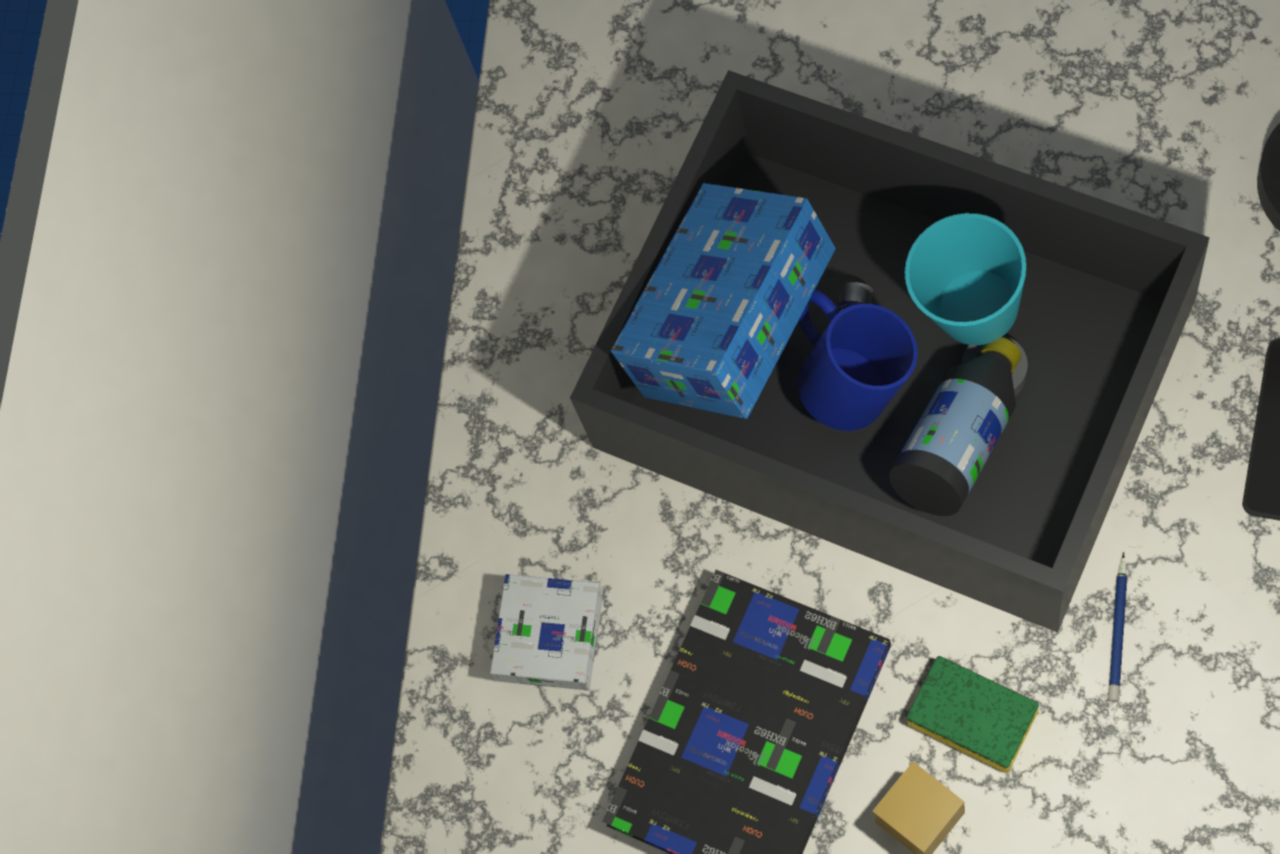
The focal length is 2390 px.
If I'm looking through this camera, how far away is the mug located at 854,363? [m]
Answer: That's 1.90 metres.
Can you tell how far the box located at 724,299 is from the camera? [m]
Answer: Estimated at 1.80 metres.
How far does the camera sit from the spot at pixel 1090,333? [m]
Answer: Depth: 1.91 metres.
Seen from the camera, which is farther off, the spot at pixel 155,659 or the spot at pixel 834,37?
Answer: The farther one is the spot at pixel 834,37.
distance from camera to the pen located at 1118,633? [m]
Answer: That's 1.82 metres.
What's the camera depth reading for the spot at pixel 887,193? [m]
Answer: 1.96 metres, roughly.
